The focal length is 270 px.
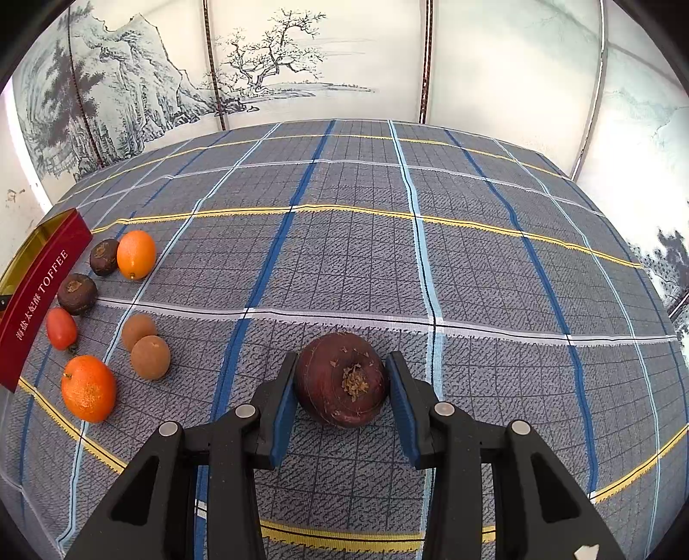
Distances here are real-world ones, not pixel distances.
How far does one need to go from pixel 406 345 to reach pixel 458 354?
0.096ft

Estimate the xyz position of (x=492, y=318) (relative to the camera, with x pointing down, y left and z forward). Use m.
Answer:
(0.016, -0.091, 0.142)

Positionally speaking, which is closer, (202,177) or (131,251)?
(131,251)

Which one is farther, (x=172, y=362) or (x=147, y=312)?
(x=147, y=312)

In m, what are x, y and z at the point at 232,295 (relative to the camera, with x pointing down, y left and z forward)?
(0.001, 0.069, 0.157)

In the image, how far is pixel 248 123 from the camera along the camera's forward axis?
1.736 ft

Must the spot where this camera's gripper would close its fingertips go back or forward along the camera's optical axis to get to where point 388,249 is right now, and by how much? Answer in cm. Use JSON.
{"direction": "forward", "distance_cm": 5.2}

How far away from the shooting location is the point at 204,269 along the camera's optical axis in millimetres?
174

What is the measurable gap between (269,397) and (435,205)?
8.17 inches

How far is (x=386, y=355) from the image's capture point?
0.429ft

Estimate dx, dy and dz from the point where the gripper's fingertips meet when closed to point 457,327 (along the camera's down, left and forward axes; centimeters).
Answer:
(-1.7, -6.4, 1.0)

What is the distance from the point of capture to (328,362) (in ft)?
0.32

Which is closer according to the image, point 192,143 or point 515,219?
point 515,219

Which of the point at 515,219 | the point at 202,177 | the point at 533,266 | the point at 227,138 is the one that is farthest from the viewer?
the point at 227,138

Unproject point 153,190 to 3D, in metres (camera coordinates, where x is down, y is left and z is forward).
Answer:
(-0.143, 0.262, 0.279)

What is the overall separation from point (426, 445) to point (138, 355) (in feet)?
0.46

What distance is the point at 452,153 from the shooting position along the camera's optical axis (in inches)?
12.31

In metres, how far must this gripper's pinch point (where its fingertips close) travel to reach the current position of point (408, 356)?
0.03

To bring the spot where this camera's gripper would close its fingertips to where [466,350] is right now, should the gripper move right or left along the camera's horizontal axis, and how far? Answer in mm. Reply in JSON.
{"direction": "right", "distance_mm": 66}

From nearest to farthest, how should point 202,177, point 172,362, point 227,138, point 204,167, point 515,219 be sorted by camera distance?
point 172,362
point 515,219
point 202,177
point 204,167
point 227,138

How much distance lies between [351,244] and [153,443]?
16.5 centimetres

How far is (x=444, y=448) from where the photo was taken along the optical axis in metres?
0.06

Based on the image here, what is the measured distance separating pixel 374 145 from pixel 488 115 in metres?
0.38

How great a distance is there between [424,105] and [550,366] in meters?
0.58

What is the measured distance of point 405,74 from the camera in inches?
16.29

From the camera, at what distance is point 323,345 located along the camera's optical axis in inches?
4.08

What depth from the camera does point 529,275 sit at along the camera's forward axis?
16.4 cm
